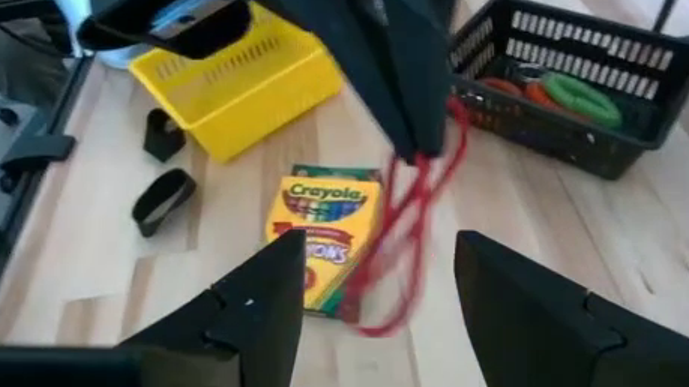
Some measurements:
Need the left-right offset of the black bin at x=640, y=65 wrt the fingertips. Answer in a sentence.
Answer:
My estimate is 21.2 centimeters to the right.
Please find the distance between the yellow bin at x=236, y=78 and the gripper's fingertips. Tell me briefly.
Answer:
About 36.7 centimeters from the yellow bin at x=236, y=78.
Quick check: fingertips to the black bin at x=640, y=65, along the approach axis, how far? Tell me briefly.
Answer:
26.0 centimeters from the fingertips.
